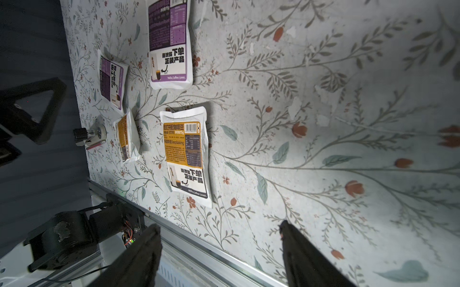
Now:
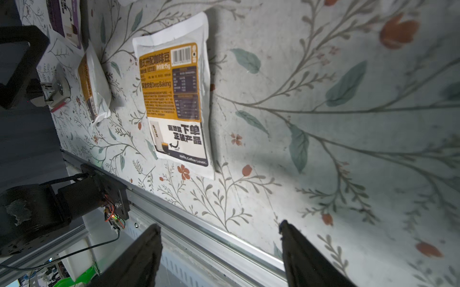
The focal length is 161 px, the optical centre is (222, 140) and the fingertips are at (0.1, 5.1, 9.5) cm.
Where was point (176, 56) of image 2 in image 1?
[187, 127]
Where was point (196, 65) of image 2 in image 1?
[199, 134]
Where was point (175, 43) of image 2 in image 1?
[187, 120]
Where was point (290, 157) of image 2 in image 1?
[258, 193]
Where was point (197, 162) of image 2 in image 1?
[200, 195]
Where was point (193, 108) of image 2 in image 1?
[197, 160]
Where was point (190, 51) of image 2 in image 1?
[196, 126]
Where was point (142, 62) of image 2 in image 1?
[166, 126]
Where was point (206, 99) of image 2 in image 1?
[206, 153]
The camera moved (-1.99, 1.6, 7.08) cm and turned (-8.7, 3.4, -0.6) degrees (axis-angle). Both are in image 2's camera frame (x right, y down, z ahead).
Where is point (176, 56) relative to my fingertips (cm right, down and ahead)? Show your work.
Match in image 1: (187, 127)
Lens distortion: small, but non-square pixels can throw off triangulation
Depth ~ 13.3 cm
Right of the camera ~ -3.8 cm
Down from the camera ~ -6.5 cm
Offset = (right, down, depth) - fingertips = (-3.8, -6.5, 13.3) - (0.1, 5.1, 9.5) = (-3.9, -11.6, 3.8) cm
Would closing now pinch that exact spot? no
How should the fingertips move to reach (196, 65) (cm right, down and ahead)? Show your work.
Match in image 1: (199, 134)
Lens distortion: small, but non-square pixels can throw off triangulation
Depth ~ 12.3 cm
Right of the camera ~ -2.0 cm
Down from the camera ~ -5.4 cm
Offset = (right, down, depth) - fingertips = (-2.0, -5.4, 12.3) - (0.1, 5.1, 9.5) = (-2.1, -10.5, 2.8) cm
Would closing now pinch that exact spot? no
